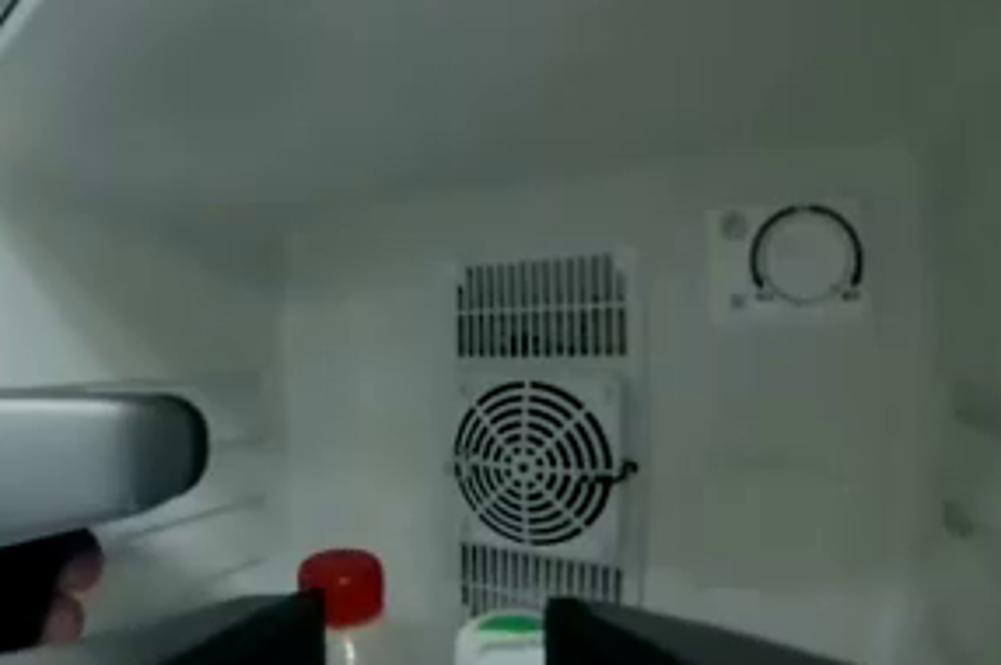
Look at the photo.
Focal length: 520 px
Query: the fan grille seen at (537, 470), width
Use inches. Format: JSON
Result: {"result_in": 3.2}
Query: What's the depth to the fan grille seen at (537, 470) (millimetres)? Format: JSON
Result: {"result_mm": 240}
